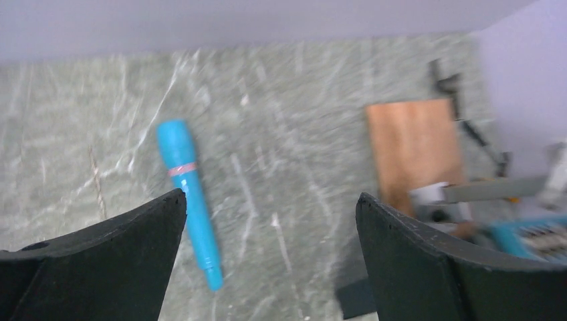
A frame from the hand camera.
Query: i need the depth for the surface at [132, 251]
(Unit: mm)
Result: The depth is 96 millimeters.
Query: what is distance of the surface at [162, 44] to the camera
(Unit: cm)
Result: Maybe 40.0 centimeters.
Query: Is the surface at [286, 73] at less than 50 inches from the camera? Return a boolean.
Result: True
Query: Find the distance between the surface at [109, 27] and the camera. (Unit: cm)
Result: 33.7 centimeters.
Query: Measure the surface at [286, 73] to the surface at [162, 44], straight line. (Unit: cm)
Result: Approximately 19.5 centimeters.
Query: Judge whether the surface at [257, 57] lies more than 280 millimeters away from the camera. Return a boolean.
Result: True
